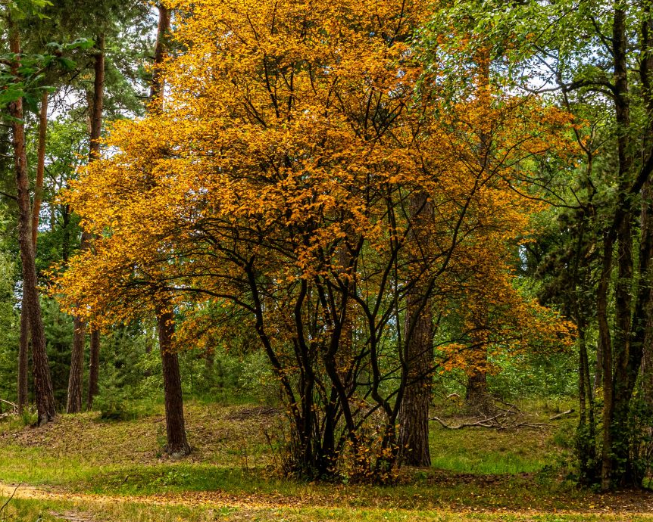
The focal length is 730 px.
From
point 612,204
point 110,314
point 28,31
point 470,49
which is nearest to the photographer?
point 470,49

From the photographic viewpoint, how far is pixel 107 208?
11529 mm

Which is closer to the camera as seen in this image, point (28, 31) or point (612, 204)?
point (612, 204)

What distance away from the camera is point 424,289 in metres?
11.7

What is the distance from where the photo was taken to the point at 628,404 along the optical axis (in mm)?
10592

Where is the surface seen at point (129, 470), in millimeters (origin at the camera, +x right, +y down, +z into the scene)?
(-3501, 3703, 13140)

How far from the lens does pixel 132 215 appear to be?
10.7 m

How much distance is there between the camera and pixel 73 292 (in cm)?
1133

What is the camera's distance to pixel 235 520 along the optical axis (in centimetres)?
871

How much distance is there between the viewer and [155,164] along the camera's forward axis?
36.4ft

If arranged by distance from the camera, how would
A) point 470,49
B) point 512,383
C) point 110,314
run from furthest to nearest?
point 512,383 > point 110,314 > point 470,49

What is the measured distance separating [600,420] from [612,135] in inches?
170

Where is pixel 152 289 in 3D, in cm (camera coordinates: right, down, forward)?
(-273, 44, 1147)

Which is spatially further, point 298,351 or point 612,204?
point 298,351

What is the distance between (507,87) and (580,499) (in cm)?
574

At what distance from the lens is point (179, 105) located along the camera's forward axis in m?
11.3

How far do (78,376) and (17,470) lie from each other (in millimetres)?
9500

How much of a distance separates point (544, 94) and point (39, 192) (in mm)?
16221

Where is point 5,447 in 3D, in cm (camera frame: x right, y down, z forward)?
(-778, 451, 1792)

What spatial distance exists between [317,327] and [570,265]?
5283 mm

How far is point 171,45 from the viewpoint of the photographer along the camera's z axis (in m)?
15.4

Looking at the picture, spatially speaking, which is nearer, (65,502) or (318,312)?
(65,502)

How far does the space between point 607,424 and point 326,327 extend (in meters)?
4.41
